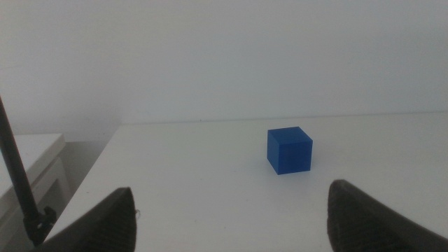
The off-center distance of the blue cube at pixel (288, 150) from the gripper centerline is 8.8 cm to the right.
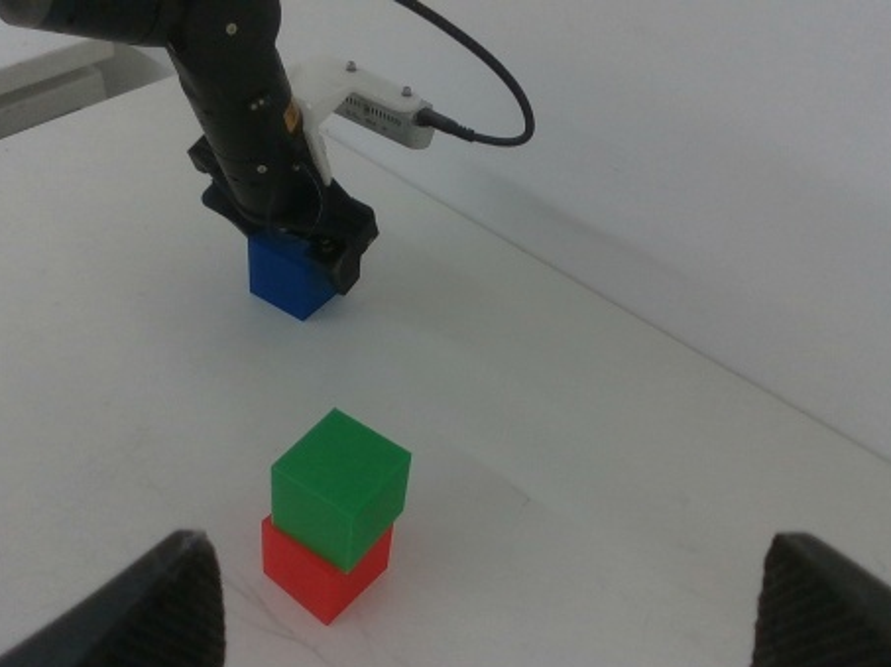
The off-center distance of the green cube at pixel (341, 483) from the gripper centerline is 5.9 cm to the left.
